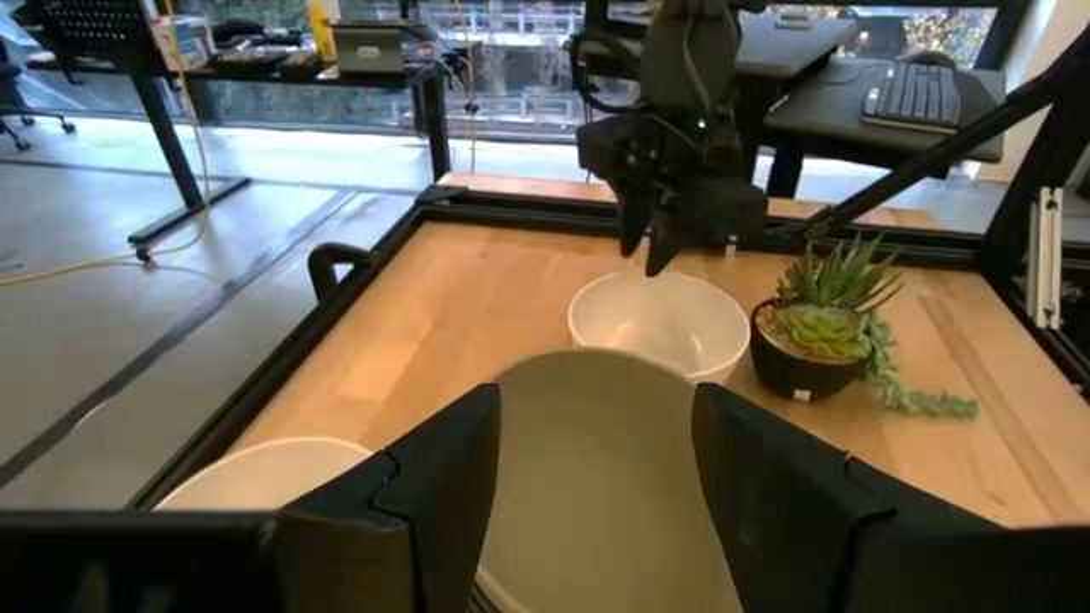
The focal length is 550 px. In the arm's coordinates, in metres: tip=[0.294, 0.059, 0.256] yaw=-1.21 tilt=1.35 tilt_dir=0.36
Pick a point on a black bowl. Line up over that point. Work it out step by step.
Black bowl: at (804, 380)
Going straight down, the gripper lands: below the image
Offset right in the image ~ 0.205 m
Offset up in the image ~ 0.277 m
Image right, in the arm's axes = (cos(yaw), sin(yaw)) = (cos(-1.21), sin(-1.21)) = (0.353, -0.936)
Image up, in the arm's axes = (-sin(yaw), cos(yaw)) = (0.936, 0.353)
Move = offset right * image right + offset up * image up = 0.205 * (0.353, -0.936) + 0.277 * (0.936, 0.353) = (0.332, -0.094) m
Target = tip + move = (0.294, 0.059) + (0.332, -0.094) = (0.626, -0.035) m
Length of the move = sqrt(0.332**2 + (-0.094)**2) = 0.345 m
Lined up to begin with (within 0.02 m)? 0.345 >= 0.02, so no
